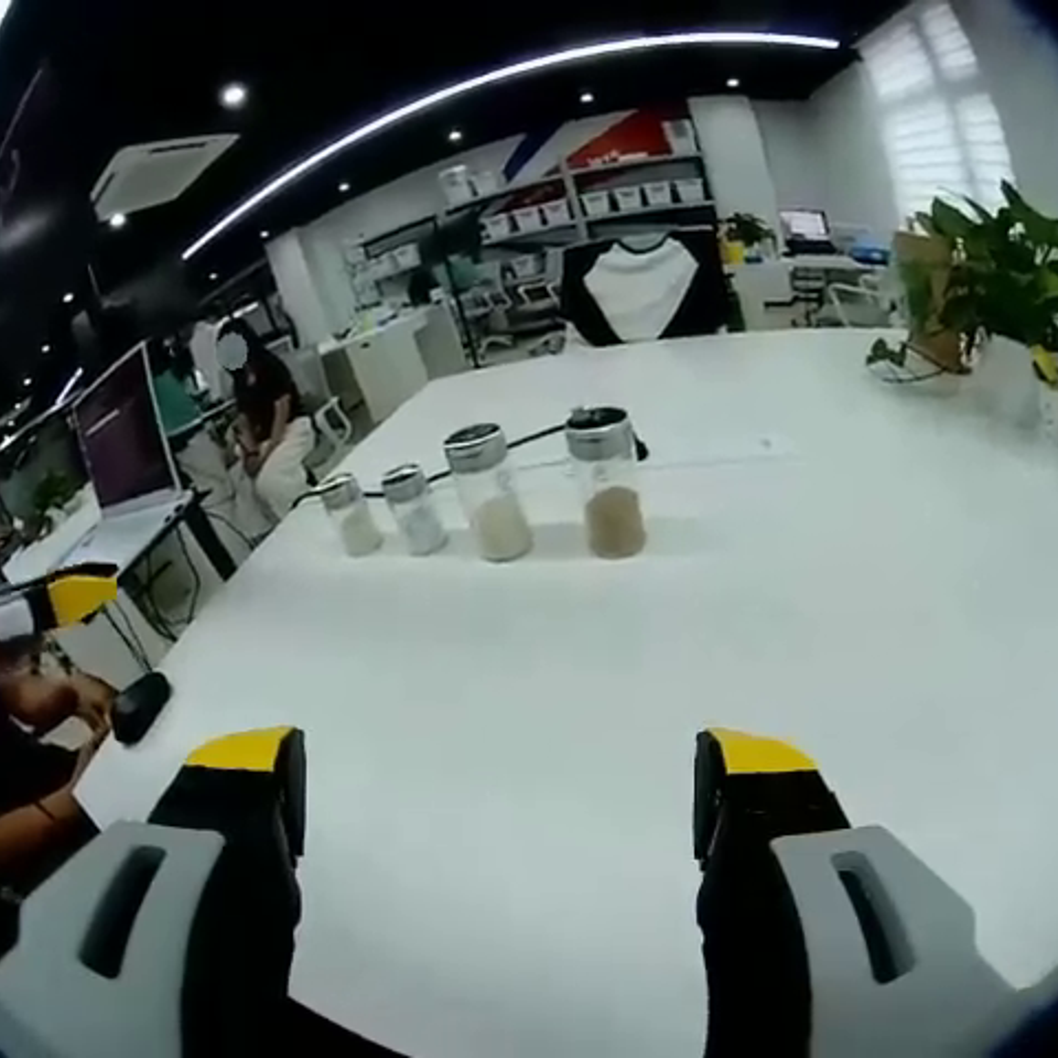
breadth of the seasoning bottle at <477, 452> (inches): 1.9
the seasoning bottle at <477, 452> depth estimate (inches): 15.3
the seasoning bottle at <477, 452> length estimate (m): 0.129
